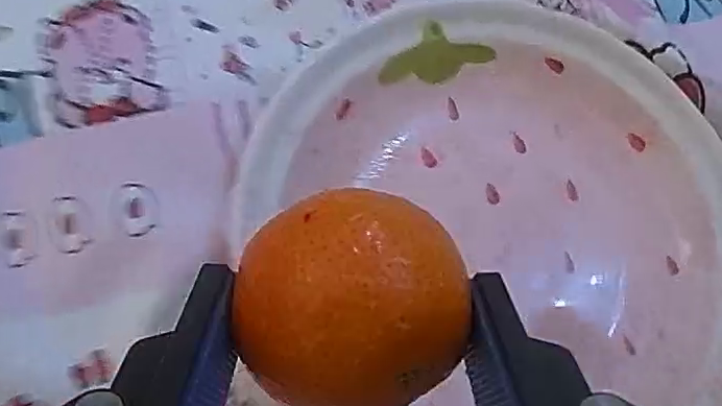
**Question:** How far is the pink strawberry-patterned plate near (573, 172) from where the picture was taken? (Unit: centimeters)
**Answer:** 25.3 cm

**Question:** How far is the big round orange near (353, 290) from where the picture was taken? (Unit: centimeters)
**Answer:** 9.4 cm

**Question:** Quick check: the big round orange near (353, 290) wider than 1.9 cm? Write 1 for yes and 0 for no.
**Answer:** 1

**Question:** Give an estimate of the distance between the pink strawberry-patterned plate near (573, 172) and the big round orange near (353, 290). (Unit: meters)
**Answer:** 0.184 m

